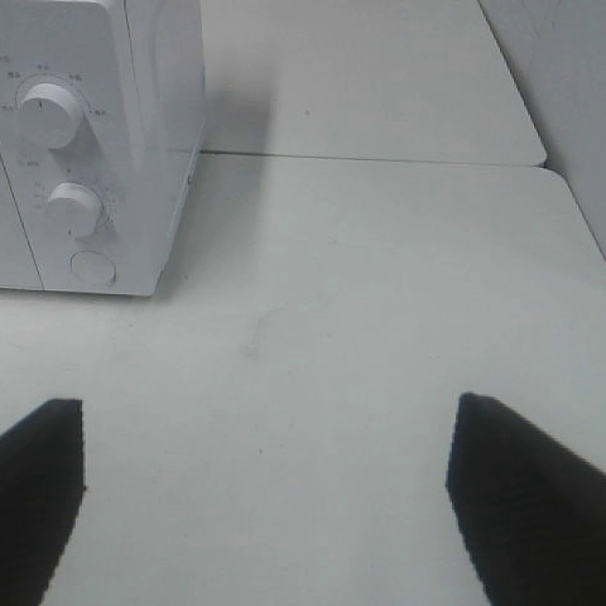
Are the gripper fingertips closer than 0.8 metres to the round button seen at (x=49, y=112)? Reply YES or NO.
YES.

